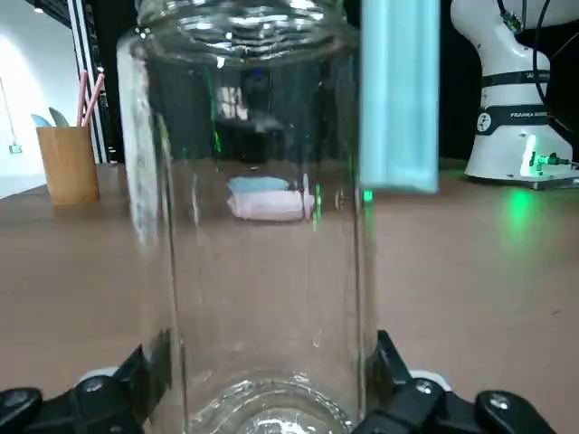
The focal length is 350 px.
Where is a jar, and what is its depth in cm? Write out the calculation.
Location: (251, 214)
Endpoints: (134, 226), (371, 206)
Apparent span = √((371 - 134)² + (226 - 206)²) = 238 px
Real span ≈ 7.6 cm
Distance from the camera = focal length × real span / apparent span = 350 × 7.6 / 238 = 11.2 cm
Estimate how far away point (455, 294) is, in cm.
26.9
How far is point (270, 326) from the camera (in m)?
0.107
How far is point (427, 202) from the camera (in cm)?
56.9
